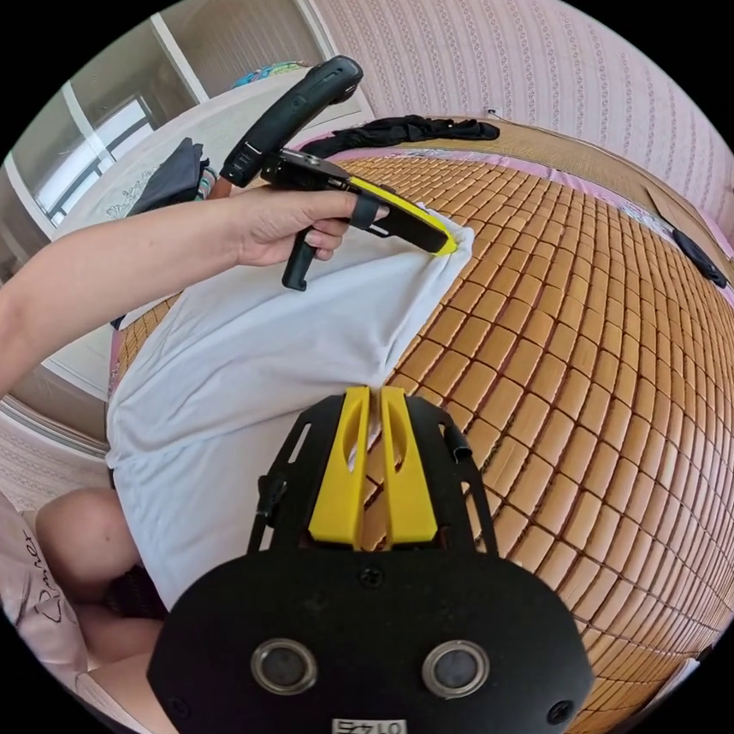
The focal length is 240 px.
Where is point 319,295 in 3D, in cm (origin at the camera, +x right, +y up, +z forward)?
(-4.8, 7.3, 23.7)

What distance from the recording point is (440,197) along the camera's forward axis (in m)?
0.291

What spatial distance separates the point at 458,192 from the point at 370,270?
222 millimetres

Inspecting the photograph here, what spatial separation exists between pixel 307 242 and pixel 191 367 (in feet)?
0.673

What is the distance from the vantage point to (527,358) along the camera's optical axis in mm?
151

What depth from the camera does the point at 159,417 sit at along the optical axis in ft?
0.750

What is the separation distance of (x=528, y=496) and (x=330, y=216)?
234mm

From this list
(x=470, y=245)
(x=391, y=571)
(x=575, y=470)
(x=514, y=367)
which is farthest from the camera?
(x=470, y=245)

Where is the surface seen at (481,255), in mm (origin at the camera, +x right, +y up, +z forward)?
(115, 116, 215)

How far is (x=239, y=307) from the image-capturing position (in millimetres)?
276

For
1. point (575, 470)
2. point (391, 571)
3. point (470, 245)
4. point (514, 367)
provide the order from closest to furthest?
1. point (391, 571)
2. point (575, 470)
3. point (514, 367)
4. point (470, 245)

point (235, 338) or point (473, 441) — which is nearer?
point (473, 441)

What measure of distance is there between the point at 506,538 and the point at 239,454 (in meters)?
0.203

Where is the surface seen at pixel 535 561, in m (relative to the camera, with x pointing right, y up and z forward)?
(0.098, -0.110, 0.087)

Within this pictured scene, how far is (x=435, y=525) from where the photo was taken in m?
0.055

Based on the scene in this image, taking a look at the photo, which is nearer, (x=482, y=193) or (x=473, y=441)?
(x=473, y=441)

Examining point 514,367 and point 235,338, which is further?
point 235,338

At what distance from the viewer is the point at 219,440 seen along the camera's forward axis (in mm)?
186

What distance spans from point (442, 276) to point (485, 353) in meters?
0.084

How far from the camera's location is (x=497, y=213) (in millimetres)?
245

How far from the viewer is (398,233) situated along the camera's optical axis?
0.189 metres

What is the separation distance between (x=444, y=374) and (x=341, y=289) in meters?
0.134

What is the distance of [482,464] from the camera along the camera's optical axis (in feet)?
0.416
